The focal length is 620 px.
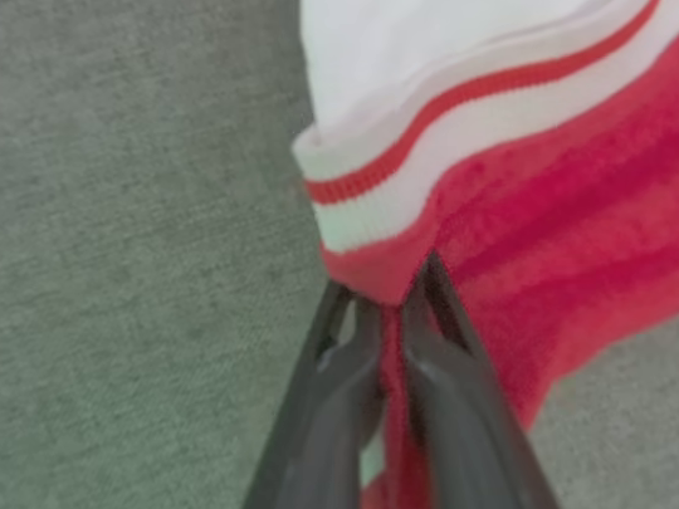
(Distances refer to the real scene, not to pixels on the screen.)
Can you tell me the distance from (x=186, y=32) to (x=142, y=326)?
0.056m

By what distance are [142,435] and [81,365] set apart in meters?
0.018

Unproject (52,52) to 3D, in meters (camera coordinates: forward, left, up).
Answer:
(0.109, 0.051, 0.036)

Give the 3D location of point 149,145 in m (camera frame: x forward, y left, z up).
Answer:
(0.114, 0.035, 0.020)

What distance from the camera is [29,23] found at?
0.352 ft

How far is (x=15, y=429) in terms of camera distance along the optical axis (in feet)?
0.409

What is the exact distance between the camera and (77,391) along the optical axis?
0.124 meters

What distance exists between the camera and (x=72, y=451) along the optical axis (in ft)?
0.415

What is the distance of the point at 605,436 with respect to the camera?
13.6 centimetres

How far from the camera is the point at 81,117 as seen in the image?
112 millimetres

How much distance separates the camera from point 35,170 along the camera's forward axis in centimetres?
11.3

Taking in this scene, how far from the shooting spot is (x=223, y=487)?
5.10 inches

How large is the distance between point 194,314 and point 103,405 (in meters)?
0.024

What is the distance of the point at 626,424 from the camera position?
136mm

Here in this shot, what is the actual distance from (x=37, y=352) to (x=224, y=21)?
0.070 metres

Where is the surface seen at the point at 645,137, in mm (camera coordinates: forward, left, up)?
(120, -63, 24)

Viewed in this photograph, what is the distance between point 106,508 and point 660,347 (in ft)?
0.387
